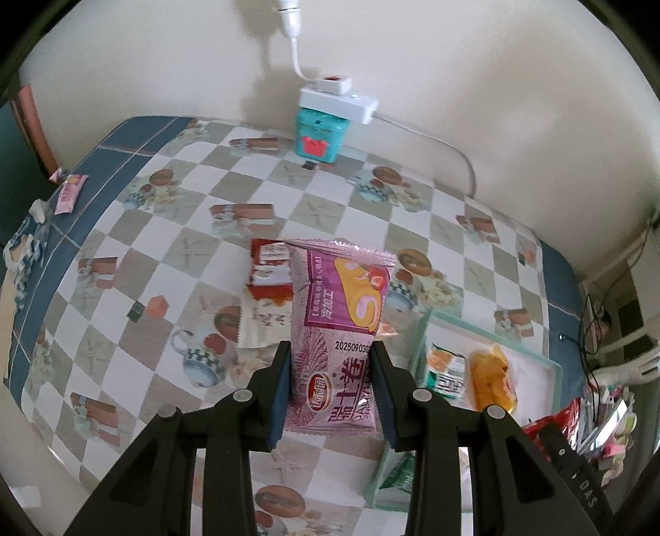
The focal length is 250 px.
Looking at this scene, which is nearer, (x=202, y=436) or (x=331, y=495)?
(x=202, y=436)

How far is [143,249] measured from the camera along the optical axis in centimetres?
27.5

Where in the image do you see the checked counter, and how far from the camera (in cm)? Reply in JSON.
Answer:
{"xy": [124, 264], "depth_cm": 26.1}

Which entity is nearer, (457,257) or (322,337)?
(322,337)

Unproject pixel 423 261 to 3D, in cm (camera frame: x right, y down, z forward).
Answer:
(13.2, -3.1, 33.5)

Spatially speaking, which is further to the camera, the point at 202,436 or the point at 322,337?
the point at 322,337

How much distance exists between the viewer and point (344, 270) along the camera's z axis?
11.1cm

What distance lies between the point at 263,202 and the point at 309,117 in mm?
148

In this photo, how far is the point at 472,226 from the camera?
15.28 inches

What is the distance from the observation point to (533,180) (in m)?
0.34

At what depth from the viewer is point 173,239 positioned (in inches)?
11.38

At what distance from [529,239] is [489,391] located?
0.36 metres

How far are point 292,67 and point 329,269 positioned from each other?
1.346ft

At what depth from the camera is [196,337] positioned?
0.24m

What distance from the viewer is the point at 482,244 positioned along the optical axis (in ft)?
1.23

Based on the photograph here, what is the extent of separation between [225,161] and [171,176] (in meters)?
0.10

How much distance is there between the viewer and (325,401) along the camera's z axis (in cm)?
9.7

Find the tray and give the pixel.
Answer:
(553, 367)

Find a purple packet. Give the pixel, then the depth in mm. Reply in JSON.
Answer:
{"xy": [336, 342], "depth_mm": 102}

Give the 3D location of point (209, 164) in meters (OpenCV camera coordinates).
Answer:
(-0.200, -0.200, 0.358)
